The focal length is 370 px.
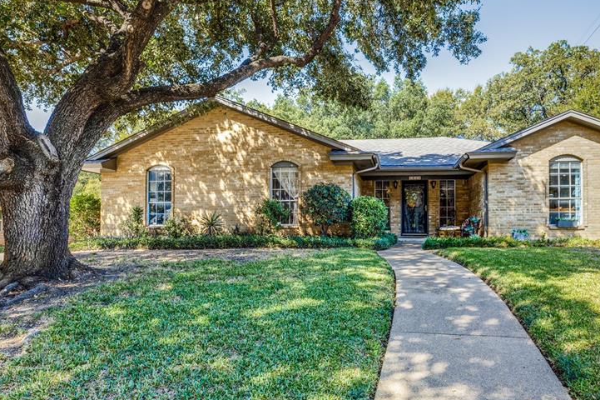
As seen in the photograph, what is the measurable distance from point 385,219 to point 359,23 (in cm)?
591

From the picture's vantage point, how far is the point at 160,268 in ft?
26.4

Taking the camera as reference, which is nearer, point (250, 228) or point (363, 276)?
point (363, 276)

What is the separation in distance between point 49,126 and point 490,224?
40.2ft

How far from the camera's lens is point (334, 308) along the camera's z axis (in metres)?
4.56

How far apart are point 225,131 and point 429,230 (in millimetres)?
9109

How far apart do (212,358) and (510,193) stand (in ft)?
39.9

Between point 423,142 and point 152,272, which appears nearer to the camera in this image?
point 152,272

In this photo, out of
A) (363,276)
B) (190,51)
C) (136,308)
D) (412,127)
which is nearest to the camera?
(136,308)

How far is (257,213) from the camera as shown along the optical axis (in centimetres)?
1365

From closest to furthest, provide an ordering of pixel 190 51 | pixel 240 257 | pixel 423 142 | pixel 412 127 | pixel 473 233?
pixel 240 257 → pixel 190 51 → pixel 473 233 → pixel 423 142 → pixel 412 127

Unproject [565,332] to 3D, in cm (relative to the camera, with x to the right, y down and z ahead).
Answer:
(273, 137, 342)

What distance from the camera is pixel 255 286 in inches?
236

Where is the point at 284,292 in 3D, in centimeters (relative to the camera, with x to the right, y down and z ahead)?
(-22, 139, 552)

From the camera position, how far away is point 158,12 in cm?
708

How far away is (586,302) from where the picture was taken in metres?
4.22

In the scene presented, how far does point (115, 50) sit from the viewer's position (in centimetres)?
809

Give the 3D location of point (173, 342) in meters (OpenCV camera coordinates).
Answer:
(-1.24, 1.44, 3.75)

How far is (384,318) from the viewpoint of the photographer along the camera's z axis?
4226mm

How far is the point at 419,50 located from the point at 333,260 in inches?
250

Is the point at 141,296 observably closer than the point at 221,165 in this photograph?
Yes

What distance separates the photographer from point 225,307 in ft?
15.8

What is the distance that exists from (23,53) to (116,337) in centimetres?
883
